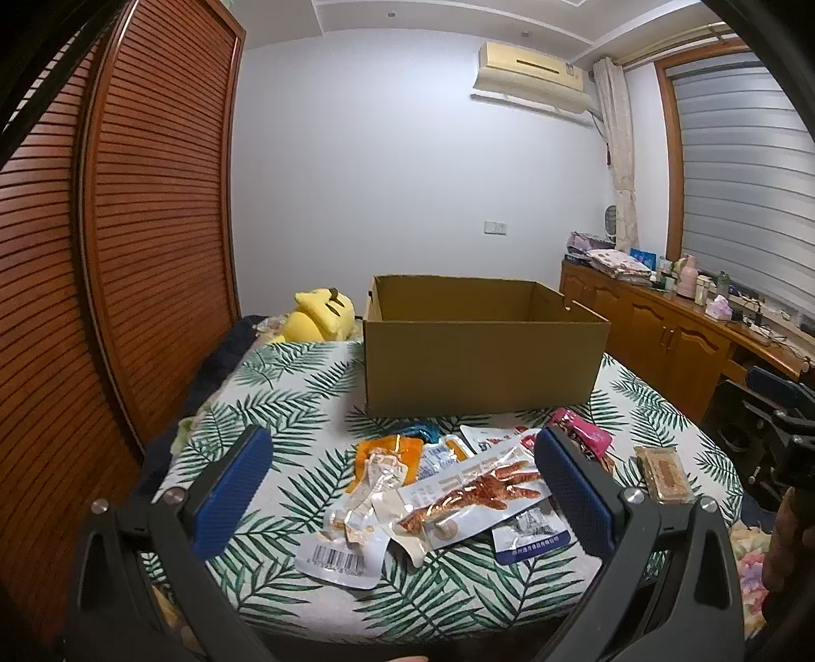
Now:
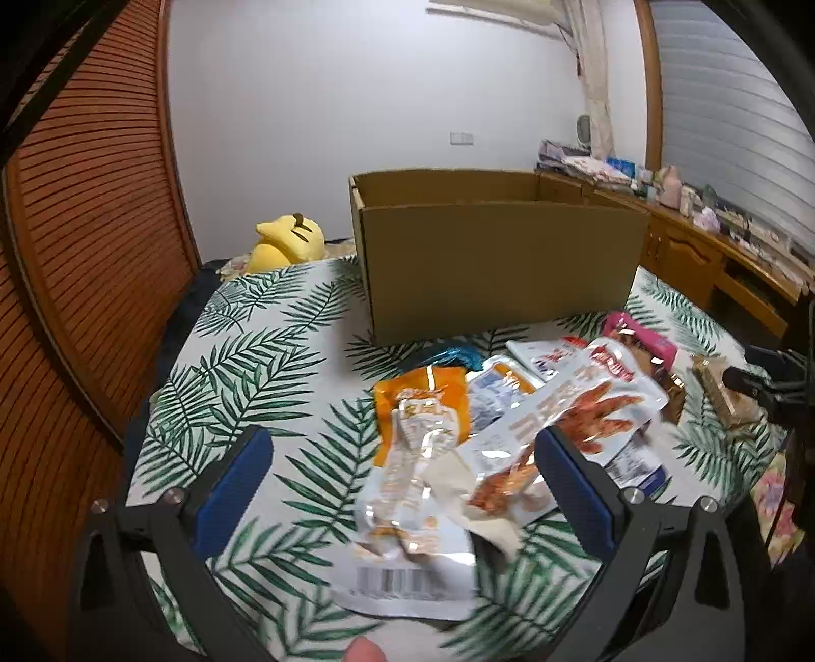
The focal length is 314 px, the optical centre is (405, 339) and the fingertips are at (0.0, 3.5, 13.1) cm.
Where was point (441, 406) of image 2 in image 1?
[397, 462]
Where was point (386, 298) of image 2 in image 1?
[377, 384]
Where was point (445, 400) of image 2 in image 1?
[403, 459]
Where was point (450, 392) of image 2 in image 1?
[408, 455]
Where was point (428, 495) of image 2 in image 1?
[372, 513]
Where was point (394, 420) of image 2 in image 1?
[365, 466]
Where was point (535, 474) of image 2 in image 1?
[446, 513]
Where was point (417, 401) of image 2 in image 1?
[382, 455]
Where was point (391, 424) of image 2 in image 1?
[363, 469]
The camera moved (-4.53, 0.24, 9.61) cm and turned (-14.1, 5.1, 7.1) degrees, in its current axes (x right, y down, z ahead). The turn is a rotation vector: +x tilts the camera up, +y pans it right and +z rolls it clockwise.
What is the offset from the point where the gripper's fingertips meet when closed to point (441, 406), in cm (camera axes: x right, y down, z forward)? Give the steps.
Same point in image 1: (397, 462)
Lens distortion: small
Without the rotation = (397, 462) rotated by (14.1, -5.1, -7.1) degrees = (380, 381)
Disparity in x = 380 - 441 = -61 px
Pixels from centre = 380 - 405 = -25 px
Depth = (focal length × move right - pixels from centre × move ahead) / disparity = (314 × (-4.53) - (-25) × 9.61) / (-61) = (-1422.42 - (-240.25)) / (-61) = -1182.17 / (-61) = 19.4 cm
Right of the camera = (x - centre x) × depth / focal length = (441 - 405) × 19.4 / 314 = 2.2 cm
Down from the camera = (y - centre y) × depth / focal length = (406 - 339) × 19.4 / 314 = 4.1 cm
Offset = (right, down, depth) - fingertips = (2.2, 4.1, 19.4) - (0.0, 3.5, 13.1) = (2.2, 0.6, 6.3) cm
Between the fingers? no
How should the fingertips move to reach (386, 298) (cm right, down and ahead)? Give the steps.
Same point in image 1: (377, 384)
Lens distortion: small
Without the rotation = (377, 384) rotated by (14.1, -5.1, -7.1) degrees = (350, 311)
Disparity in x = 350 - 386 = -36 px
Pixels from centre = 350 - 405 = -55 px
Depth = (focal length × move right - pixels from centre × move ahead) / disparity = (314 × (-4.53) - (-55) × 9.61) / (-36) = (-1422.42 - (-528.55)) / (-36) = -893.87 / (-36) = 24.8 cm
Right of the camera = (x - centre x) × depth / focal length = (386 - 405) × 24.8 / 314 = -1.5 cm
Down from the camera = (y - centre y) × depth / focal length = (298 - 339) × 24.8 / 314 = -3.2 cm
Offset = (right, down, depth) - fingertips = (-1.5, -3.2, 24.8) - (0.0, 3.5, 13.1) = (-1.5, -6.7, 11.7) cm
Between the fingers? no
